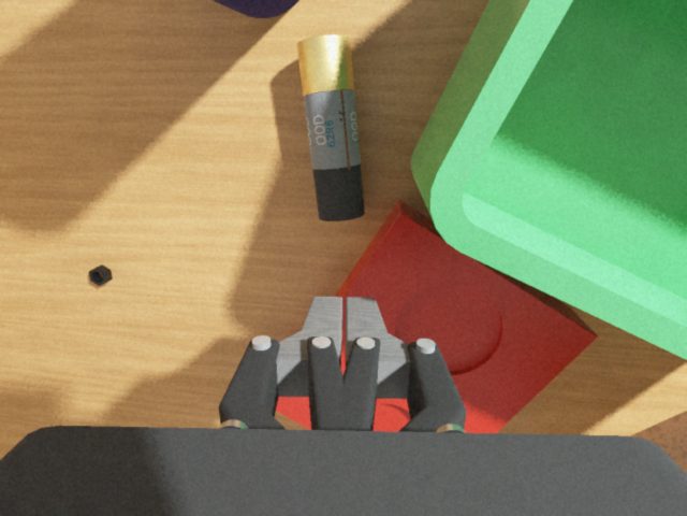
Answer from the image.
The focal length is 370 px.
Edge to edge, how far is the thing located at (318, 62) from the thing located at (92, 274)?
4.9 inches
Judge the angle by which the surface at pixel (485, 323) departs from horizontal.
0 degrees
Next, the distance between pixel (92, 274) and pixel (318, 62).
6.5 inches
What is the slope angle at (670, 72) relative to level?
0 degrees
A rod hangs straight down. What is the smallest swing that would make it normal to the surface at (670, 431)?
90 degrees
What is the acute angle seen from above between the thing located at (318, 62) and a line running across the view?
84 degrees
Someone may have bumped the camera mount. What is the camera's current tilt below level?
69 degrees
